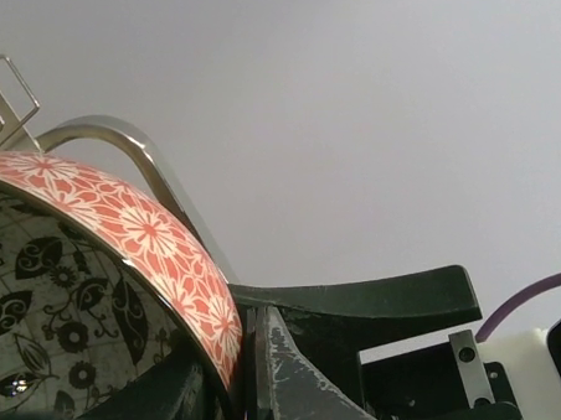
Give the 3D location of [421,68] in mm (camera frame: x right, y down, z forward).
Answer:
(148, -149, 570)

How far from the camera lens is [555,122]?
1.842 ft

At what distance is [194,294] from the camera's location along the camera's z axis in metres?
0.108

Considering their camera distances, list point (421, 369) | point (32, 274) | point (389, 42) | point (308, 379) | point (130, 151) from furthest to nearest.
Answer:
point (389, 42)
point (130, 151)
point (421, 369)
point (32, 274)
point (308, 379)

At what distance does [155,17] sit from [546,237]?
49.0cm

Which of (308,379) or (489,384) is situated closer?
(308,379)

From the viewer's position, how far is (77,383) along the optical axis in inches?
6.69

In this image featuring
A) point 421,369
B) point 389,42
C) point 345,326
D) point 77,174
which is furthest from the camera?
point 389,42

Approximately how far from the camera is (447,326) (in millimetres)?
194

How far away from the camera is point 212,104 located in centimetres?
60.1

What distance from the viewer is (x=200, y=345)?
4.18 inches

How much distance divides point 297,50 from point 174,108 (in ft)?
0.498

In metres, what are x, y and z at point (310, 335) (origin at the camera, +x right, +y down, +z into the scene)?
(0.010, 0.044, 0.185)

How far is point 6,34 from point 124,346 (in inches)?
22.90

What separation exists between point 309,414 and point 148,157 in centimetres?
20.7

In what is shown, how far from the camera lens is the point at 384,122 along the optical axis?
1.911 feet

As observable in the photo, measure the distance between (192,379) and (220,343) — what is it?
0.051 feet

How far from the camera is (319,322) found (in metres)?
0.184

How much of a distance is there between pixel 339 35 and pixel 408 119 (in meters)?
0.117

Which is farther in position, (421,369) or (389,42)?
(389,42)

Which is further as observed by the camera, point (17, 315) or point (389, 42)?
point (389, 42)

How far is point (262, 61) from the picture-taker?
588mm

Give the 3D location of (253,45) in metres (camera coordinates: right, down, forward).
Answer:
(-0.030, -0.179, 0.586)
